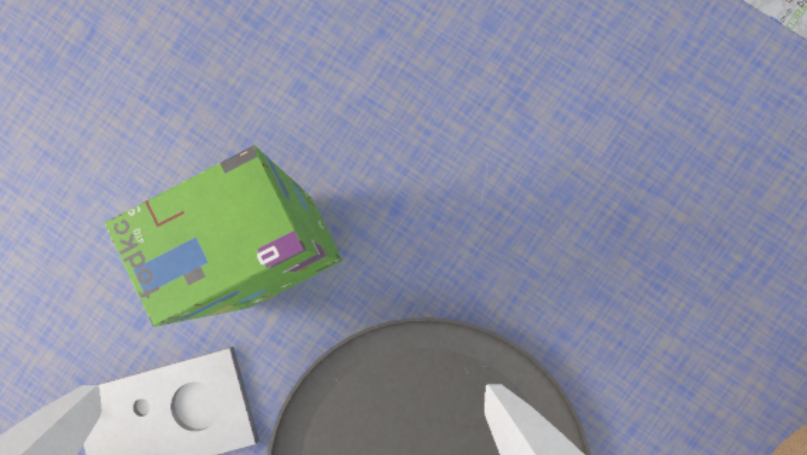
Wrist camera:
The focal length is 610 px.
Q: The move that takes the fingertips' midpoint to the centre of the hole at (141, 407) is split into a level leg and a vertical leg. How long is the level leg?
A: around 0.163 m
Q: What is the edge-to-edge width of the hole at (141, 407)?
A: around 0.012 m
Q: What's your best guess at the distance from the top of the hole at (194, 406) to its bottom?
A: around 0.008 m
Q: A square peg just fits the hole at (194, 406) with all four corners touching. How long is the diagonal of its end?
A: around 0.034 m
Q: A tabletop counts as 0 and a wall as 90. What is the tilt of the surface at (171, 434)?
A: around 0°
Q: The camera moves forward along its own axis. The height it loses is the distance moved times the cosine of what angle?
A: around 5°
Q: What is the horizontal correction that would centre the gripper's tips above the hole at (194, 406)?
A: around 0.128 m
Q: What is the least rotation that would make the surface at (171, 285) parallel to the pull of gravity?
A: around 90°
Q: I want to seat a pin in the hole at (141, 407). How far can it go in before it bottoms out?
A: around 0.006 m
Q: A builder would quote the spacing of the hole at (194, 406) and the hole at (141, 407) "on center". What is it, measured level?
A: around 0.037 m
